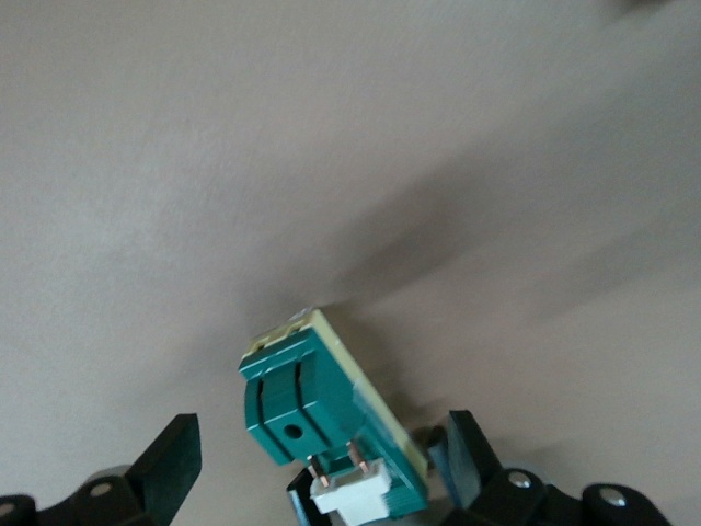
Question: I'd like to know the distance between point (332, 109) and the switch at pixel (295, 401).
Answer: approx. 12.5cm

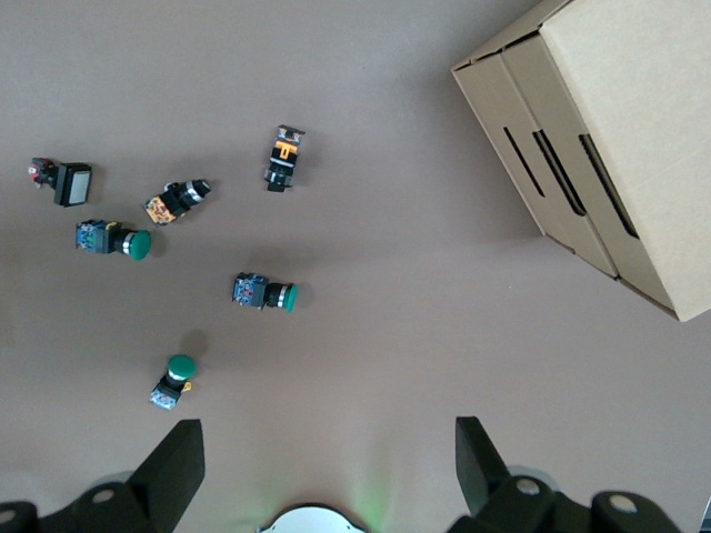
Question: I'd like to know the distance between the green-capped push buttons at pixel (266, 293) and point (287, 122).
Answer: approx. 21.4cm

